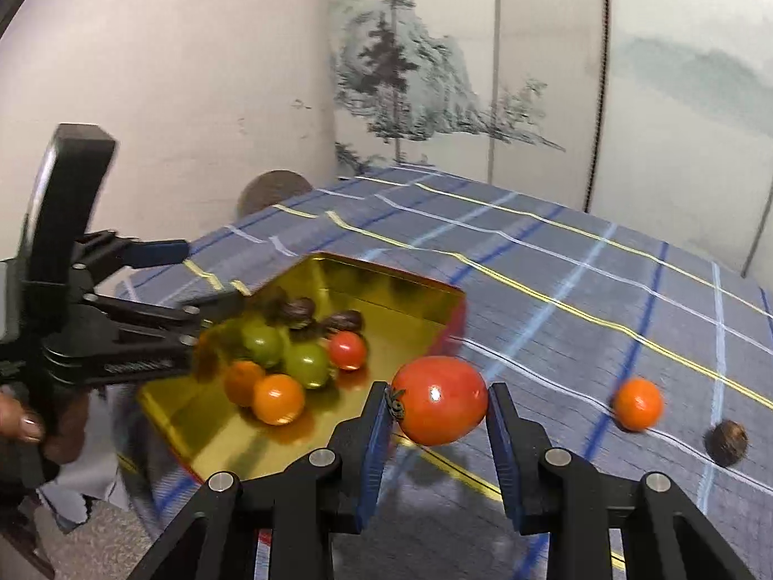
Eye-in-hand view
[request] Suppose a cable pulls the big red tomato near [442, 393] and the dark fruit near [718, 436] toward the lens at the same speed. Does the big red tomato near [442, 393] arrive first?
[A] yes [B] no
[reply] A
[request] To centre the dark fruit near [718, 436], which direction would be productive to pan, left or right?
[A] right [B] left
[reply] A
